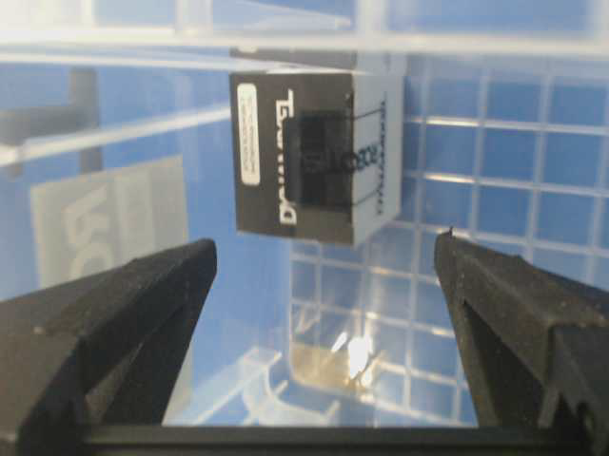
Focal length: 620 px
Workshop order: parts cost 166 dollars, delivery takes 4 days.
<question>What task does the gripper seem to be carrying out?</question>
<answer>It seems to be reaching toward a small box, perhaps to pick it up.</answer>
<question>Give the depth of the spot at (49, 373) relative to the camera.</question>
<answer>7.4 cm.</answer>
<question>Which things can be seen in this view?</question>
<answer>Gripper fingers, printed boxes, clear plastic, blue gridded surface</answer>
<question>What's the distance from my viewpoint to the spot at (395, 139)?</question>
<answer>23.4 cm.</answer>
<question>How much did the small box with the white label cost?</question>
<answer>The photo can't tell us what the box cost.</answer>
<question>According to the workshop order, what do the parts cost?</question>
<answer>The parts cost 166 dollars.</answer>
<question>Compared with the spot at (581, 174), is the spot at (389, 244) closer to the camera? True or false?</question>
<answer>False.</answer>
